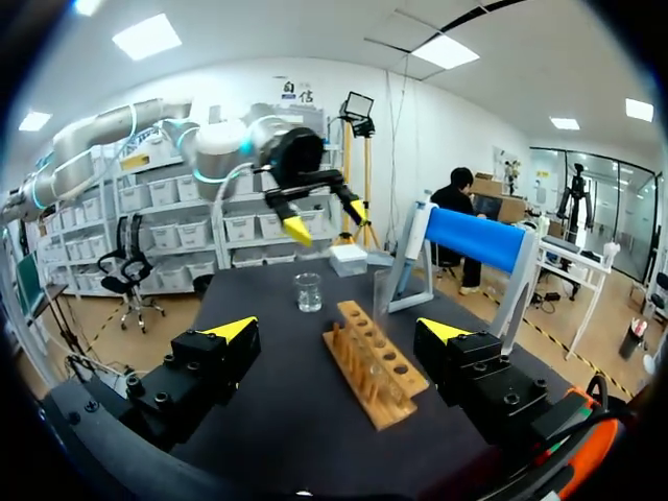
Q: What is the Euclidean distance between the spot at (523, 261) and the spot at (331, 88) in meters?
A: About 2.72 m apart.
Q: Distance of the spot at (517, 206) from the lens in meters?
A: Around 2.58 m.
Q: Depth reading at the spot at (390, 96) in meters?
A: 2.39 m or so.
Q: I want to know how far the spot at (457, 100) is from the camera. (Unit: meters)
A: Estimated at 2.70 m.
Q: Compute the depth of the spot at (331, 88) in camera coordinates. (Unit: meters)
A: Roughly 2.15 m.
